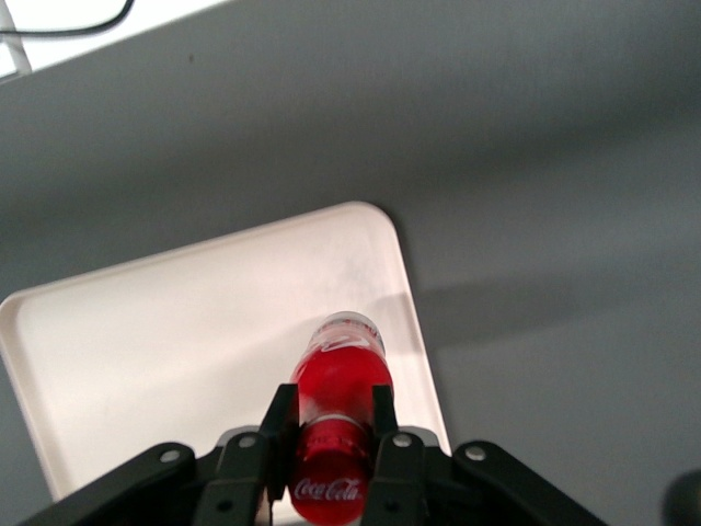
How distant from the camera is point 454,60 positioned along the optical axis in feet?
1.102

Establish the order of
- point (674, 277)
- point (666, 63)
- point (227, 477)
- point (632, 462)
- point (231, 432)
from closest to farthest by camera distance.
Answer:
point (227, 477)
point (231, 432)
point (666, 63)
point (674, 277)
point (632, 462)

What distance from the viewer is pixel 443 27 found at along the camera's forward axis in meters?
0.333

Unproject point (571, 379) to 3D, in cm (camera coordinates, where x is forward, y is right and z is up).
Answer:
(36.6, 18.8, -10.1)

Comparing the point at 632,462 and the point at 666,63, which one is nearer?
the point at 666,63

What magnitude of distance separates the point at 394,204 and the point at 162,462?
0.284 metres

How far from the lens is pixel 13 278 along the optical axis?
38.7cm

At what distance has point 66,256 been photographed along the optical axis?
381 millimetres

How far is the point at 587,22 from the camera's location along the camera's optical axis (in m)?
0.325

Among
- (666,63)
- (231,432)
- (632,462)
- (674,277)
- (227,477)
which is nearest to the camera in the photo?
(227,477)

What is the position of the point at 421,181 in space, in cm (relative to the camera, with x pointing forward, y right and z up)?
(35.1, 5.5, 6.8)

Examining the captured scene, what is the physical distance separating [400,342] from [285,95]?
231 mm

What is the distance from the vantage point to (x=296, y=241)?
1.194 feet

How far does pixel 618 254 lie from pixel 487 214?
0.114m

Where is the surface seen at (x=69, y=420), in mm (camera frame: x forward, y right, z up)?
(403, -275, -151)

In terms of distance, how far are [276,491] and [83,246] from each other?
353 mm

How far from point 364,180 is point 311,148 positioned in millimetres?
51

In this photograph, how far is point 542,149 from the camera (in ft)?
1.118

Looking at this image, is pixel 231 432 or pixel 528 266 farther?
pixel 528 266

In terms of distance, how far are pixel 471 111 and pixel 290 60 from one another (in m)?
0.153

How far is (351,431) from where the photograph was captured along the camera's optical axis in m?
0.125

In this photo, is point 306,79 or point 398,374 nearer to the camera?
point 306,79

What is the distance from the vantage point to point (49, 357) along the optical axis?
15.58 inches
